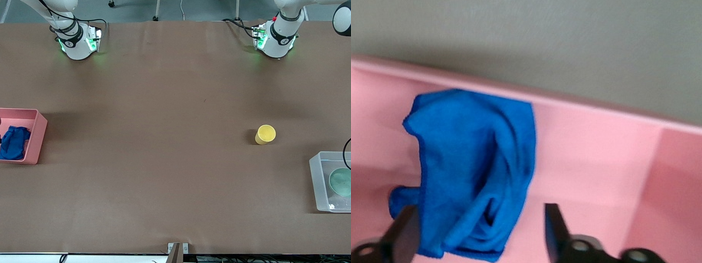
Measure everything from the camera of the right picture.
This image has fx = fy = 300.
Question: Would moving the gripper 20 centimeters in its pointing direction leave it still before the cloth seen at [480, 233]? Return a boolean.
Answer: false

